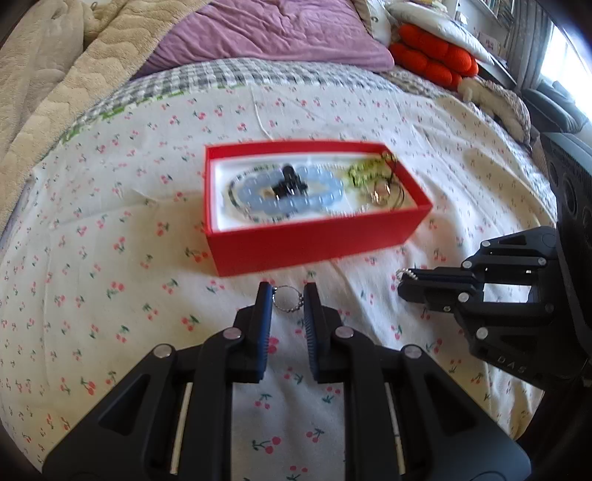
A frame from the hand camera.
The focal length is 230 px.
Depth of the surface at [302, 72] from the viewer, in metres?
0.368
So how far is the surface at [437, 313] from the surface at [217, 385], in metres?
0.191
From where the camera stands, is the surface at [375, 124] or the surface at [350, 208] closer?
surface at [350, 208]
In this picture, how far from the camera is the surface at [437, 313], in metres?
0.161
